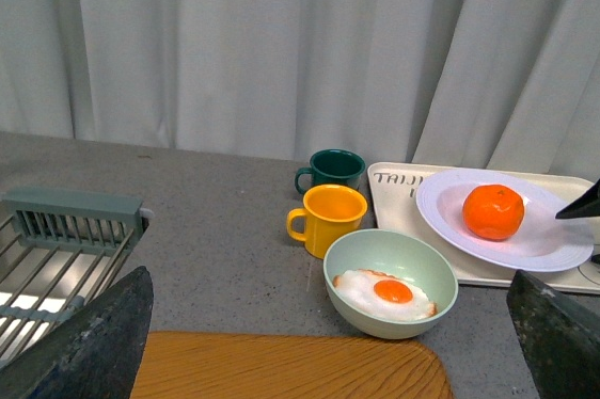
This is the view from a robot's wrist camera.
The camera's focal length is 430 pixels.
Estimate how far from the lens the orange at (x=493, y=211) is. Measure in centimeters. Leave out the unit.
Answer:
53.5
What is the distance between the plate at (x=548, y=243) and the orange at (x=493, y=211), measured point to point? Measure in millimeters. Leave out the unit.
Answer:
106
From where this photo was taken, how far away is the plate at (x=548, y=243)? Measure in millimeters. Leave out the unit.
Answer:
569
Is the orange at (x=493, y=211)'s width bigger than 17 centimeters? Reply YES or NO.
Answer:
NO.
